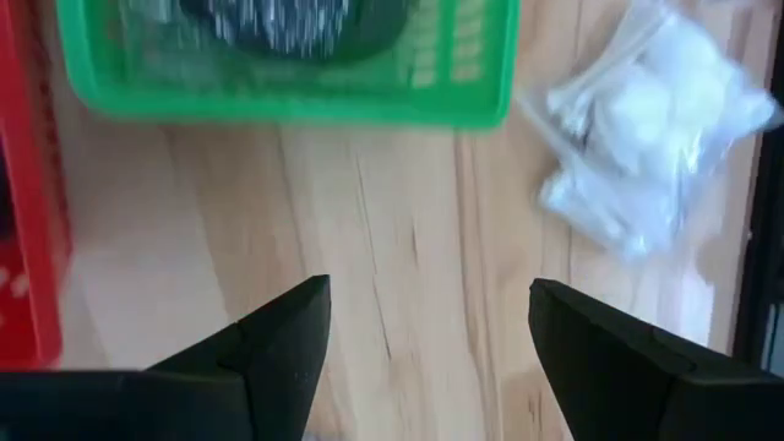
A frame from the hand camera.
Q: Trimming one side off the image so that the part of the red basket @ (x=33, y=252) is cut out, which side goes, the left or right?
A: left
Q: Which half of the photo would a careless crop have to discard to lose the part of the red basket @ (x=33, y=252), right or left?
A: left
